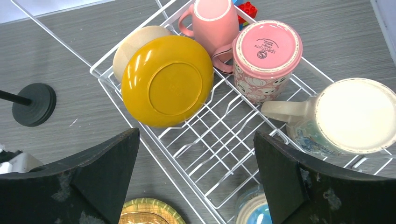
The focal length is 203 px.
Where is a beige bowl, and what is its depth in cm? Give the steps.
Pixel: (136, 42)
Edge pixels: (113, 69), (159, 26)
Size in pixels = sqrt((159 - 113)**2 + (69 - 26)**2) = 63 px
Actual size ~ 9.1 cm
Depth = focal length * actual size / size in pixels = 203 * 9.1 / 63 = 29.3 cm
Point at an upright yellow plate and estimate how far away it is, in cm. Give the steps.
Pixel: (167, 80)
Edge pixels: (132, 115), (202, 46)
Size in pixels = sqrt((202 - 132)**2 + (115 - 46)**2) = 98 px
Actual size ~ 14.3 cm
Depth = focal length * actual size / size in pixels = 203 * 14.3 / 98 = 29.6 cm
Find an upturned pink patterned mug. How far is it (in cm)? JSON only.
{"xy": [266, 56], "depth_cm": 25.4}
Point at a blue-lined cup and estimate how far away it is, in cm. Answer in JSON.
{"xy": [254, 212], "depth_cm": 21.1}
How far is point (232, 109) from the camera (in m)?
0.363
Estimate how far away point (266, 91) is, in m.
0.288
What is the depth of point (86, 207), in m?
0.083
